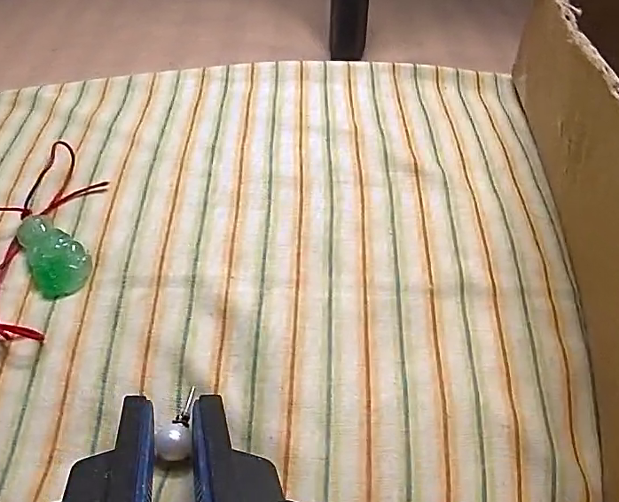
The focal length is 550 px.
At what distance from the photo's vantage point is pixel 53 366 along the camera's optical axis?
12.2 cm

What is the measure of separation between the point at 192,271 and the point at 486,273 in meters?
0.08

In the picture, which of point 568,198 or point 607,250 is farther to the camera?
point 568,198

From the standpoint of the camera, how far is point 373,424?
12.1 centimetres

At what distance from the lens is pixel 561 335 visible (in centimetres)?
14.0

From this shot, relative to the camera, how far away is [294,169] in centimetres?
17.2

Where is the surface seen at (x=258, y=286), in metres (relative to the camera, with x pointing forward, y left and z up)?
(0.143, 0.013, -0.009)

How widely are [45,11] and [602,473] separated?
1.031ft

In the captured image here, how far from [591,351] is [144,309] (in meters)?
0.12

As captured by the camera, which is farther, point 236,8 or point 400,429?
point 236,8

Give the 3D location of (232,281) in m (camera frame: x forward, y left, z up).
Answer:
(0.143, 0.020, -0.008)

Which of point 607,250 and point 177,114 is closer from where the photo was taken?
point 607,250

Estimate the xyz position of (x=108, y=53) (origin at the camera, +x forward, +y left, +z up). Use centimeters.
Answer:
(21.9, 8.5, 8.9)

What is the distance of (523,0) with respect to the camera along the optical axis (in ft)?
0.96

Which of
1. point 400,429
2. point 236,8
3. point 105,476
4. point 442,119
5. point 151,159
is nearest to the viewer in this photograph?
point 105,476

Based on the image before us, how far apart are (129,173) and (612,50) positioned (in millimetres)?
203

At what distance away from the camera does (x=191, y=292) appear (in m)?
0.14

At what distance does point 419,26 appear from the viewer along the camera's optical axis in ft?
0.84

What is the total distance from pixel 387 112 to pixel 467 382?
10.4cm

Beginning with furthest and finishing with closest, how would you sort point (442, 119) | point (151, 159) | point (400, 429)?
point (442, 119)
point (151, 159)
point (400, 429)

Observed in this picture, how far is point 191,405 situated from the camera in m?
0.12

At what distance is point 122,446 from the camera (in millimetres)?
94

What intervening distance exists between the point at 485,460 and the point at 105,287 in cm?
10.7
